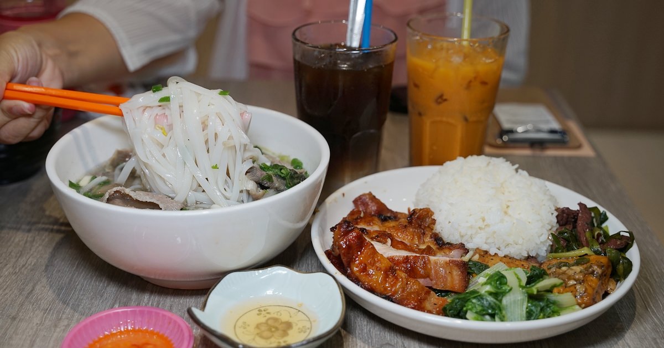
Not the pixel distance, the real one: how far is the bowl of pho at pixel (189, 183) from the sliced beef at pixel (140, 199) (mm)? about 41 mm
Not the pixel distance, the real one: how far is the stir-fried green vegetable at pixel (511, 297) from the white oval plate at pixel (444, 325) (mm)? about 59 mm
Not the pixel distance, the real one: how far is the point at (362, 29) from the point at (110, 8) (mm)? about 362 mm
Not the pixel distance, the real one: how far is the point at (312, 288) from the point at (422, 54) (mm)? about 298 mm
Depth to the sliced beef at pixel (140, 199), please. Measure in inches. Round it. about 25 in
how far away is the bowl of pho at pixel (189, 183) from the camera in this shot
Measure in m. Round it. about 0.66 m
